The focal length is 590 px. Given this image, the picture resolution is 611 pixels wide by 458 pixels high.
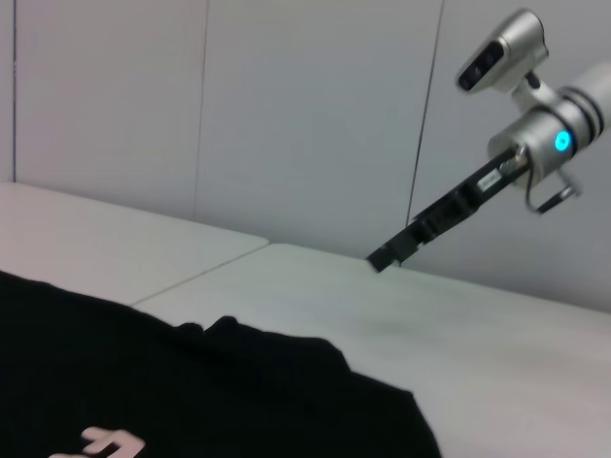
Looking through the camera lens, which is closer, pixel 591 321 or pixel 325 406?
pixel 325 406

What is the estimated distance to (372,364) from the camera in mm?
560

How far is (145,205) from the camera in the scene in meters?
1.029

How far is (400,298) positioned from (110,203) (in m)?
0.567

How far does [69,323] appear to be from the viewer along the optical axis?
0.550 meters

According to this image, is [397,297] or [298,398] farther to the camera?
[397,297]

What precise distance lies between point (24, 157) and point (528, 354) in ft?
2.983

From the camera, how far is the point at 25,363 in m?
0.473

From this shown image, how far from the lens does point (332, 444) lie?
413 millimetres

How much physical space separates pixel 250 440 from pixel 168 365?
0.119 m

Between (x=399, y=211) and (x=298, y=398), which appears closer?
(x=298, y=398)

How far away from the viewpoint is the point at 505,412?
50.2 cm

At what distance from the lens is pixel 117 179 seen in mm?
1036

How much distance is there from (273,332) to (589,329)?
1.318 ft

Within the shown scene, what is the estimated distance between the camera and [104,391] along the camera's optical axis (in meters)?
0.446

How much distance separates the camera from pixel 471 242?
0.873m

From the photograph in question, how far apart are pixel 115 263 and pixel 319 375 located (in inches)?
14.21

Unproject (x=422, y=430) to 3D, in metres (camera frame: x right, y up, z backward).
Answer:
(0.086, -0.149, -0.441)

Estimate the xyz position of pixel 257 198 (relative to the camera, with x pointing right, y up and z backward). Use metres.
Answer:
(-0.078, 0.050, -0.965)

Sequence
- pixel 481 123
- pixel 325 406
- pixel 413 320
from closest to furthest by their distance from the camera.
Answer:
pixel 325 406, pixel 413 320, pixel 481 123

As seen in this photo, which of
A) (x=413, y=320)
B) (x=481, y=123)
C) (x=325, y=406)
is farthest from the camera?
(x=481, y=123)

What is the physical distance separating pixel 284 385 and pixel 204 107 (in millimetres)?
601

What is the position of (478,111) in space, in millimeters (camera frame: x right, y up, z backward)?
(242, 166, -838)
